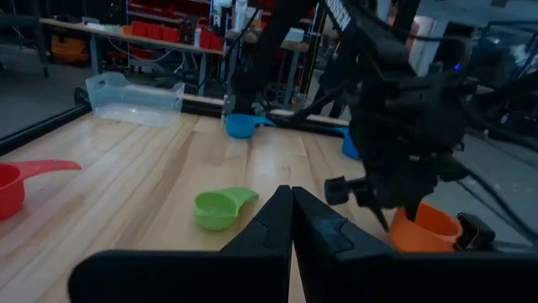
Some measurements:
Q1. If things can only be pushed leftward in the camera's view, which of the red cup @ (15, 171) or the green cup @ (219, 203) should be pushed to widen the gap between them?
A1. the red cup

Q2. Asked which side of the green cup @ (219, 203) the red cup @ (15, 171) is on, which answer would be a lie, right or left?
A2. right

